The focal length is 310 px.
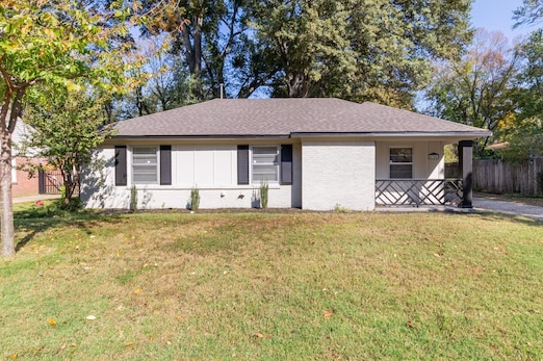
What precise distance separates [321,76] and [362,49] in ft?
8.47

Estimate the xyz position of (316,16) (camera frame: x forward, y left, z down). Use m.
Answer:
(14.14, -2.18, -7.83)

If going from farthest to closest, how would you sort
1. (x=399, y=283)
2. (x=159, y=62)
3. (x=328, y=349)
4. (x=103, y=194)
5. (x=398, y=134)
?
(x=159, y=62) → (x=103, y=194) → (x=398, y=134) → (x=399, y=283) → (x=328, y=349)

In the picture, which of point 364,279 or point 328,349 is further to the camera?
point 364,279

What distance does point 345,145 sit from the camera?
10.1 metres

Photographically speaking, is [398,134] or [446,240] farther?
[398,134]

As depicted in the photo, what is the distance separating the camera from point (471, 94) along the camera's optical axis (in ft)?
77.6

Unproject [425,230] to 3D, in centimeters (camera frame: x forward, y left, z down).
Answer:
(694, -359, 115)

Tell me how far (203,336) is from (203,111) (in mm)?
10926

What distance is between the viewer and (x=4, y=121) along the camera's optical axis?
19.8ft

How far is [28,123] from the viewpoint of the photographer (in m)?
10.1

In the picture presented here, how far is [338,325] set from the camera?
3398 mm

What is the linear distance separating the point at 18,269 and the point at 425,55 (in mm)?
18995

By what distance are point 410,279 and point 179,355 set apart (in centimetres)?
328

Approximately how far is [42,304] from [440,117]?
96.5ft

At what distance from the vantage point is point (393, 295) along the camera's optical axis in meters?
4.01

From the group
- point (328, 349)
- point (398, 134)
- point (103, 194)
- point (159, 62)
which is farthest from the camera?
point (159, 62)

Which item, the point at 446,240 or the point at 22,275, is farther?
the point at 446,240

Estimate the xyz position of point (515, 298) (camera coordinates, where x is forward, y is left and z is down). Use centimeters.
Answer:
(382, -315, 151)

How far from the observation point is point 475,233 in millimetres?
6596

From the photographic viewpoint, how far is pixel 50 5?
5.53 m

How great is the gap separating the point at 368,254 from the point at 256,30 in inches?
562

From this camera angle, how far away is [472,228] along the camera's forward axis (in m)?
7.06
